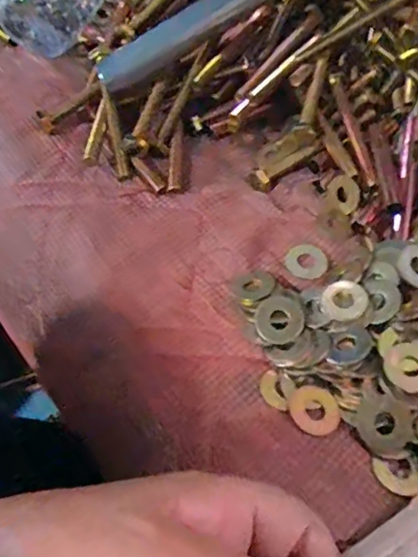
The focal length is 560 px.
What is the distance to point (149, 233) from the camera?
339 mm

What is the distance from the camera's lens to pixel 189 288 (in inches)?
12.48

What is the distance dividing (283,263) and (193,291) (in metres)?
0.06

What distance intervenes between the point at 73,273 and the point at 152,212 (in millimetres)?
61

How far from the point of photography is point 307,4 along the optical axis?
0.42 meters

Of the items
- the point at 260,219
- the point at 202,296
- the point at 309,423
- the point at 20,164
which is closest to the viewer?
the point at 309,423

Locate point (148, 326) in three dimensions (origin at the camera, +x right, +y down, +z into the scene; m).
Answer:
(-0.033, 0.026, 0.307)

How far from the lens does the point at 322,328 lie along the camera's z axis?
0.29m

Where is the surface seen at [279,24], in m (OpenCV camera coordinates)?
(0.053, -0.193, 0.411)

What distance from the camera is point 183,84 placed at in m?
0.39

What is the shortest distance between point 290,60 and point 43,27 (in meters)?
0.20

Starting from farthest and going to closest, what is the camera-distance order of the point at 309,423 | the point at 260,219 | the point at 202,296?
1. the point at 260,219
2. the point at 202,296
3. the point at 309,423

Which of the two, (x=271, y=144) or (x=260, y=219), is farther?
(x=271, y=144)

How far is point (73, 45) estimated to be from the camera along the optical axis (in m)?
0.45

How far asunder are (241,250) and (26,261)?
0.14 m

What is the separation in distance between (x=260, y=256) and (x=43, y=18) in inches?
10.48

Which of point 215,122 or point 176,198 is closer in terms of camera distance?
point 176,198

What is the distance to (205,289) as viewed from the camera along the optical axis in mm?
315

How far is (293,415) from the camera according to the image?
0.27 m

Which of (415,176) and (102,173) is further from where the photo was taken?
(102,173)

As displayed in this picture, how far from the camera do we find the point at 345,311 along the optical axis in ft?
0.96

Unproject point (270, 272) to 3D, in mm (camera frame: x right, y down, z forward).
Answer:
(35, -4, 319)

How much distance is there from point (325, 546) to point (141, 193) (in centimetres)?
23.5
